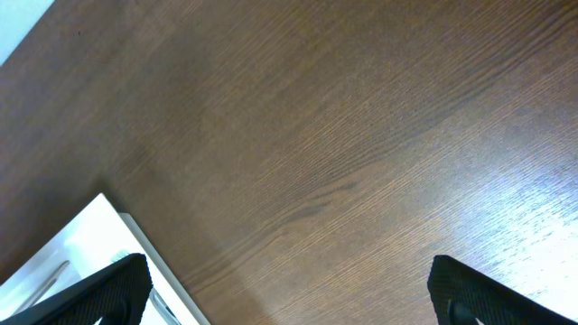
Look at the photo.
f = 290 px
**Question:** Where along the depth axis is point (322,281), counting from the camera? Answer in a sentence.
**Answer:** Its depth is about 34.0 centimeters.

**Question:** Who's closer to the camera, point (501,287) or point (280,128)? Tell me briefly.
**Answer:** Closer: point (501,287)

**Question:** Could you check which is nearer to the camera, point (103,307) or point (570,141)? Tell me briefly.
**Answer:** Point (103,307), by the look of it.

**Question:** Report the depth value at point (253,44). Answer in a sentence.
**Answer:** It's about 33.2 centimeters away.

